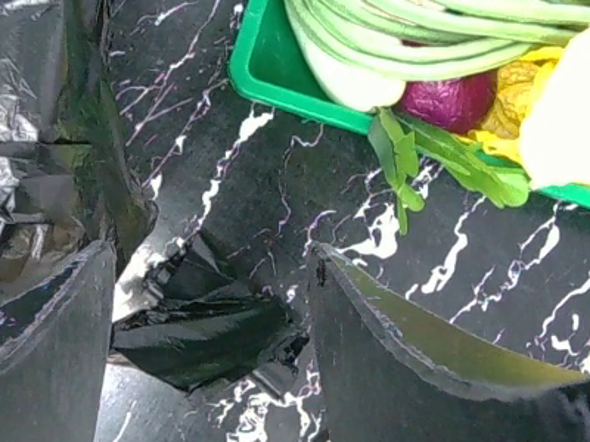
Projected onto the approach axis, the distance from the fingertips to the trash bag seen at (x=211, y=332) comes to 8 cm.
For alignment with the green tray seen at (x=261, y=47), the direction of travel is right.
The gripper's remaining advance to be level with the green tray is 24 cm.
